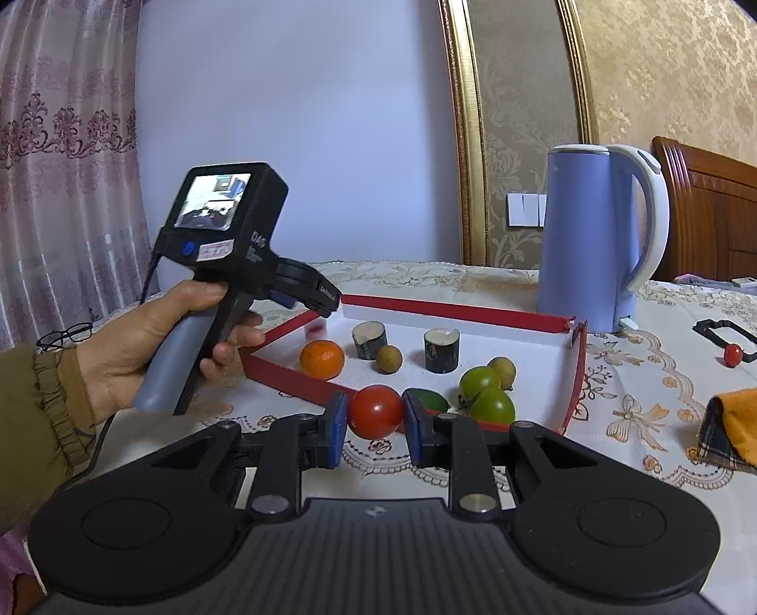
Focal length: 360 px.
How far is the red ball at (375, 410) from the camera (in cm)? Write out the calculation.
Real span ≈ 2.1 cm
Edges: (375, 384), (375, 439)
Span in pixels = 439 − 384 = 55 px
Distance = focal length × real span ÷ span in pixels = 360 × 2.1 ÷ 55 = 13.7 cm
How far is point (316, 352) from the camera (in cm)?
34.1
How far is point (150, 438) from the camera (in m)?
0.27
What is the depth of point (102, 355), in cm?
18.3
